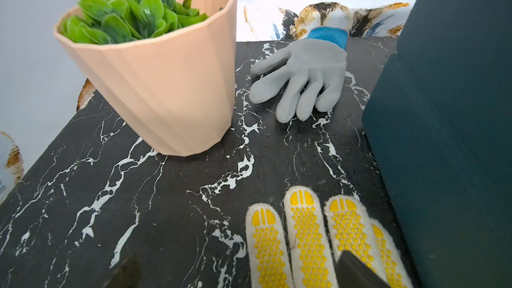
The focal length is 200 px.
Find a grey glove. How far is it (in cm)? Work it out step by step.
Pixel: (302, 74)
Edge pixels: (260, 79), (343, 81)
Span in pixels = √((343 − 260)² + (81 − 79)²) = 83 px
Actual span ≈ 10.4 cm
Distance = focal length × actual span / span in pixels = 200 × 10.4 / 83 = 25.1 cm
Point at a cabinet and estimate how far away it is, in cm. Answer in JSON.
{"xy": [458, 128], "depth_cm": 11.2}
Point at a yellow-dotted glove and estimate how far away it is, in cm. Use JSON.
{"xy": [302, 253], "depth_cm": 14.6}
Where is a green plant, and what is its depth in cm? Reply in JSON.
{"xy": [158, 81], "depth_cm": 13.4}
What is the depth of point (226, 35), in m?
0.145
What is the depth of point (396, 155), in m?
0.162
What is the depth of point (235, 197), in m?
0.185
